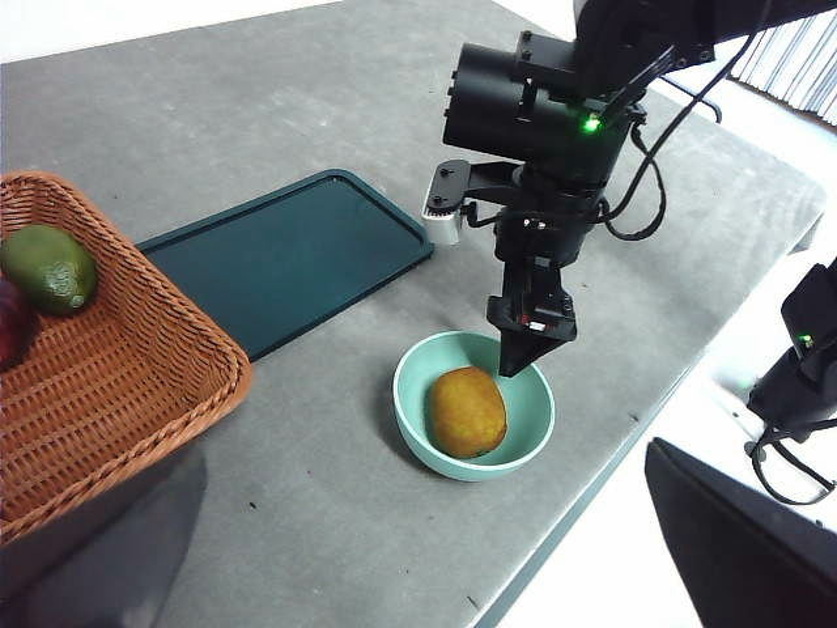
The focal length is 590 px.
Operator: In this image, is the mint-green bowl at (446, 352) less than 0.24 metres from the tips of the fingers? Yes or no?
Robot: No.
Operator: From where this photo was taken, how far away is the green fruit at (45, 262)? Measure in m.
Robot: Approx. 0.426 metres.
Operator: Along the tool's pointing axis, how far past the tip is the basket at (123, 380)? Measure in m.
Robot: Approx. 0.286 metres.
Operator: lateral delta fingertips to the basket at (123, 380)
Measure in m.
Robot: 0.223 metres to the left.
Operator: how much to nudge the hand left or right for the green fruit at (45, 262)
Measure in m.
Robot: 0.275 metres to the left.
